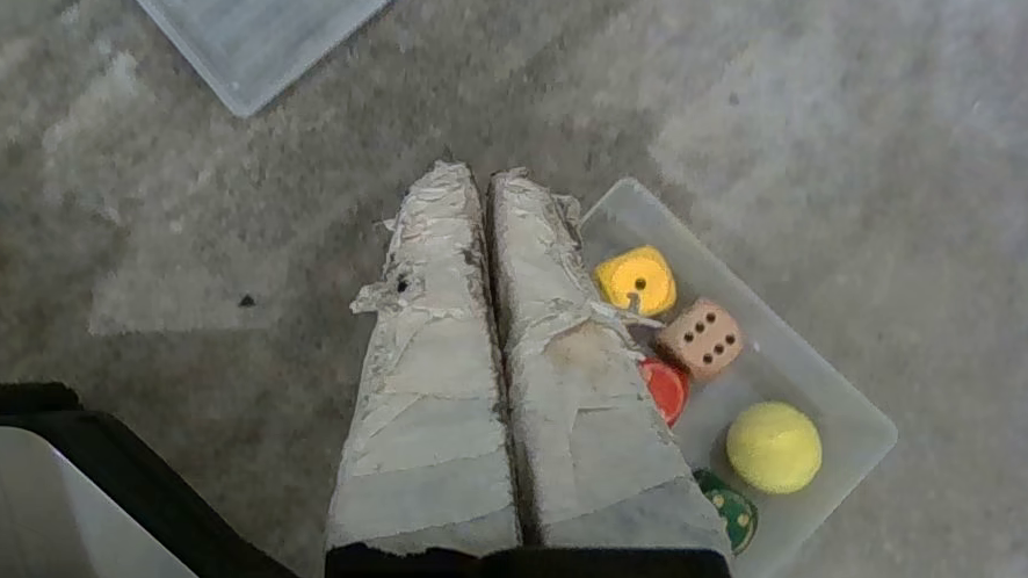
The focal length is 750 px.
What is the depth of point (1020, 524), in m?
0.569
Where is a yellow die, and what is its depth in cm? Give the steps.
Pixel: (632, 276)
Endpoints: (624, 254), (650, 316)
Span in pixels = √((650 − 624)² + (316 − 254)²) = 67 px
True span ≈ 4.9 cm
Depth = focal length × true span / span in pixels = 750 × 4.9 / 67 = 54.9 cm
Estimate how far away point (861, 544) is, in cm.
57.4
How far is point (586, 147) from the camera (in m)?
0.622
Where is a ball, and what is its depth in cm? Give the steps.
Pixel: (772, 445)
Endpoints: (748, 483), (801, 413)
Span in pixels = √((801 − 748)² + (483 − 413)²) = 88 px
True span ≈ 6.4 cm
Depth = focal length × true span / span in pixels = 750 × 6.4 / 88 = 54.5 cm
